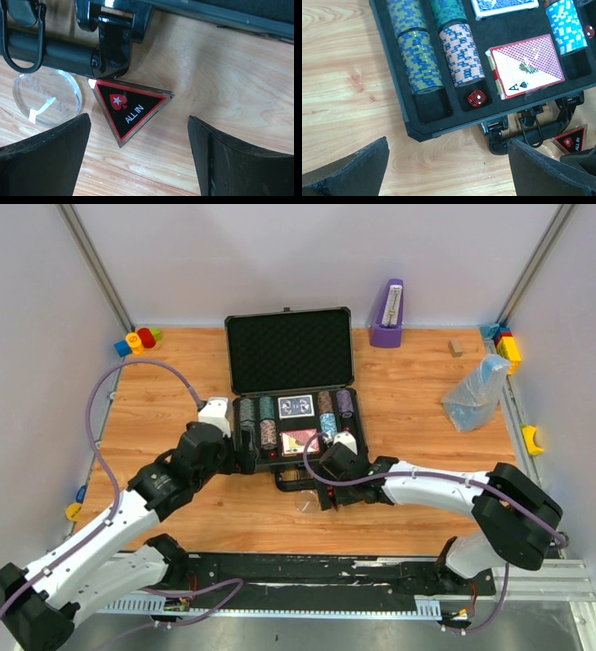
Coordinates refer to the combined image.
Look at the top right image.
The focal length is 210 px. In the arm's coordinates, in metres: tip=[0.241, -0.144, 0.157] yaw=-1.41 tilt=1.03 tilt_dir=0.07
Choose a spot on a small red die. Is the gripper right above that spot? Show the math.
Small red die: pixel (476, 98)
Spot straight below the gripper: (431, 144)
Error right in the image ≈ 0.052 m
Error up in the image ≈ 0.056 m
Image right, in the arm's axes = (cos(yaw), sin(yaw)) = (cos(-1.41), sin(-1.41)) = (0.160, -0.987)
Image up, in the arm's axes = (-sin(yaw), cos(yaw)) = (0.987, 0.160)
Move = error right · image right + error up · image up = 0.052 · (0.160, -0.987) + 0.056 · (0.987, 0.160) = (0.064, -0.042) m
New position = tip + move = (0.241, -0.144) + (0.064, -0.042) = (0.305, -0.186) m
Distance to move = √(0.064² + (-0.042)²) = 0.077 m
Lined up (within 0.02 m)? 0.077 ≥ 0.02, so no
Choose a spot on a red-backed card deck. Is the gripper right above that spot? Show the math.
Red-backed card deck: pixel (527, 65)
Spot straight below the gripper: (431, 144)
Error right in the image ≈ 0.113 m
Error up in the image ≈ 0.099 m
Image right, in the arm's axes = (cos(yaw), sin(yaw)) = (cos(-1.41), sin(-1.41)) = (0.160, -0.987)
Image up, in the arm's axes = (-sin(yaw), cos(yaw)) = (0.987, 0.160)
Move = error right · image right + error up · image up = 0.113 · (0.160, -0.987) + 0.099 · (0.987, 0.160) = (0.116, -0.096) m
New position = tip + move = (0.241, -0.144) + (0.116, -0.096) = (0.357, -0.240) m
Distance to move = √(0.116² + (-0.096)²) = 0.151 m
Lined up (within 0.02 m)? 0.151 ≥ 0.02, so no
